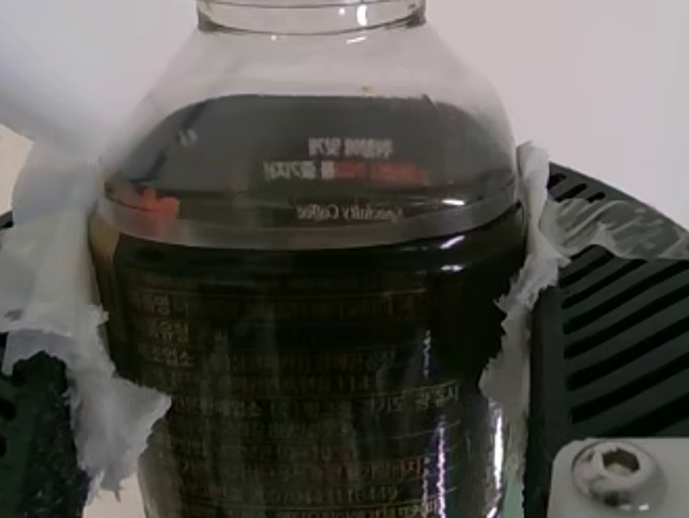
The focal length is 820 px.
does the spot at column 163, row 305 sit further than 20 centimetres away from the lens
no

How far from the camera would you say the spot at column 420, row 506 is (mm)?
around 107 millimetres

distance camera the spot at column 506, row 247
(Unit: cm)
around 9.9 centimetres

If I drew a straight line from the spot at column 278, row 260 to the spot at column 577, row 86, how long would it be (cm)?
around 76.3 centimetres

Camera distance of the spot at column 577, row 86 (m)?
around 0.795 metres

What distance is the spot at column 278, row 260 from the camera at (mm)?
around 93 millimetres

